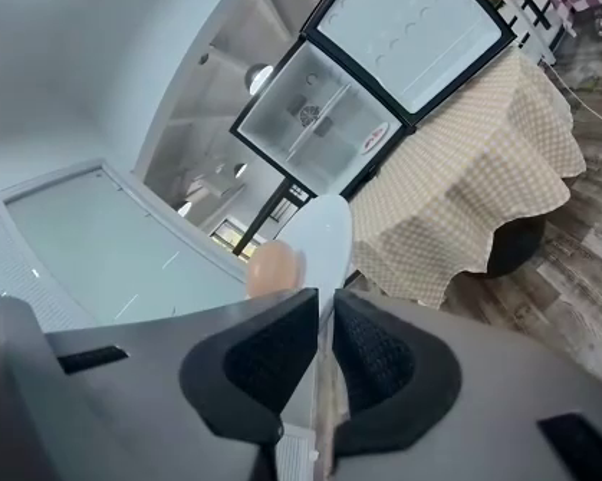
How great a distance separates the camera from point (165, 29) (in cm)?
102.4

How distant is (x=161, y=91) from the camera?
127.9 cm

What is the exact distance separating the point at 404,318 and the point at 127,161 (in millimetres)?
2365

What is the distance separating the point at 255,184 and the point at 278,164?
4660 mm

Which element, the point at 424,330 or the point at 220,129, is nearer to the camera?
the point at 424,330

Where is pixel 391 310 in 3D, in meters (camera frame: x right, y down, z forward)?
(0.036, 0.030, 0.085)

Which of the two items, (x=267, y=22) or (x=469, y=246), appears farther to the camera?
(x=267, y=22)

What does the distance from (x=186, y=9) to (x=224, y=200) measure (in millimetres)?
4461

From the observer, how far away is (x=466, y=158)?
12.60 inches

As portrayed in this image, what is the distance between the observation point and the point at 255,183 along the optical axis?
5.097m

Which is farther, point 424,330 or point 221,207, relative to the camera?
point 221,207

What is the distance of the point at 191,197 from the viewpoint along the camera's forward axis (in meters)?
4.812

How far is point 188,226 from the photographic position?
1.776 m

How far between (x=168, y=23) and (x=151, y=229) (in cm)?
160.4

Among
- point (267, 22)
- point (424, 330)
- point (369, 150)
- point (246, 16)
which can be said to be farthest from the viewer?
point (267, 22)

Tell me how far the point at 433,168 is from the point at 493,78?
28.8cm

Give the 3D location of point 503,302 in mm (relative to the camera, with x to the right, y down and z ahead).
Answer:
(805, 307, 692)

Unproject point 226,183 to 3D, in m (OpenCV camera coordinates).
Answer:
(-1.847, -1.338, 5.071)

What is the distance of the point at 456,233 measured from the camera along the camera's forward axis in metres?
0.387

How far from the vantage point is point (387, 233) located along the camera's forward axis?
0.480 meters

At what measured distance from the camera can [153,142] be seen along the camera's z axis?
1621 millimetres

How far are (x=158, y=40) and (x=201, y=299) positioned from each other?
1972mm

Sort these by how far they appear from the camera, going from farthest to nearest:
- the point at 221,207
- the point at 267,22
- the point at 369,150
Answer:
1. the point at 221,207
2. the point at 267,22
3. the point at 369,150
